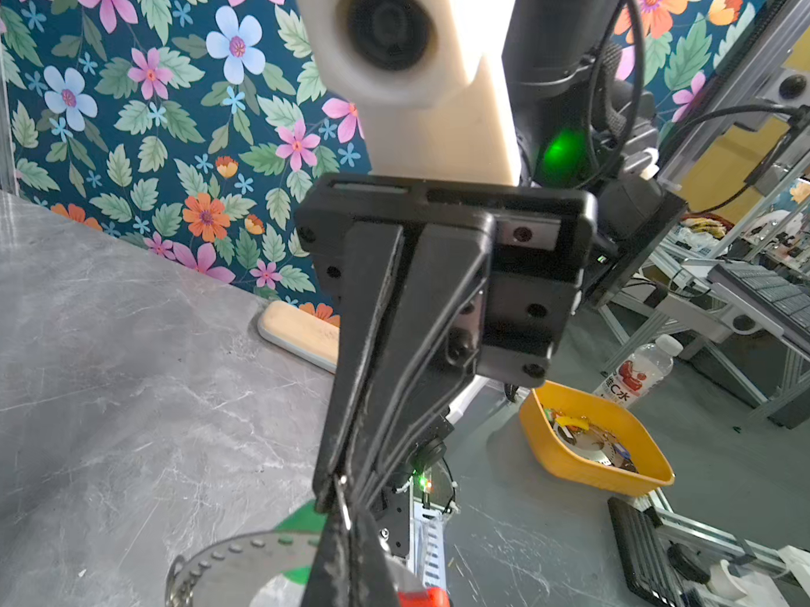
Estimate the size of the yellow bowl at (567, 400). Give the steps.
Real size ≈ 26.3 cm
Edge pixels: (519, 418), (669, 465)
Size in pixels = √((669 − 519)² + (465 − 418)²) = 157 px
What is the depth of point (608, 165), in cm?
20.2
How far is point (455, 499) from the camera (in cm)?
54.0
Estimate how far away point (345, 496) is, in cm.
9.5
